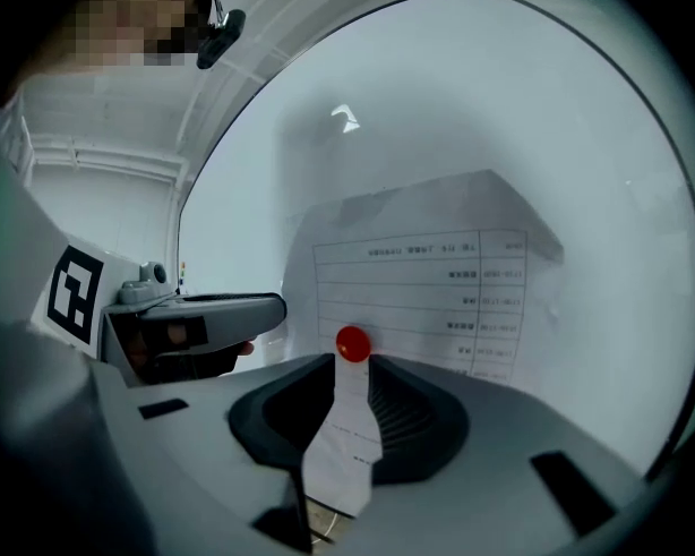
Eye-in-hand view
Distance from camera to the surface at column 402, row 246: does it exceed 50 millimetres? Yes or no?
yes

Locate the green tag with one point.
The camera can't see the green tag from here.

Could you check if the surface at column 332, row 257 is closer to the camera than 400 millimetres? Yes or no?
yes

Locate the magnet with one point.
column 353, row 343

